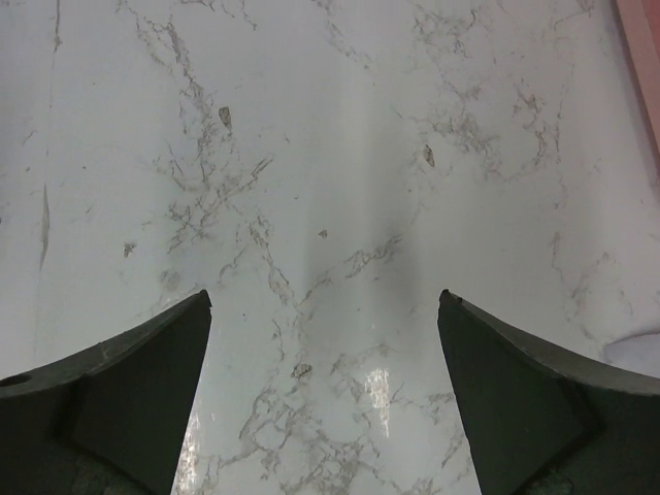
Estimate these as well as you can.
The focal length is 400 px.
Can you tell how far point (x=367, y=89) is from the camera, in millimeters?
252 mm

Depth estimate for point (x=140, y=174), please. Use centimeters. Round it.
25 cm

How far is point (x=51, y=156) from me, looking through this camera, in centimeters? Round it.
25 cm

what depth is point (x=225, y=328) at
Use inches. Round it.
9 in

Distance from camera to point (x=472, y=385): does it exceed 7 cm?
yes

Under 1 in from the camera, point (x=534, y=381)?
no

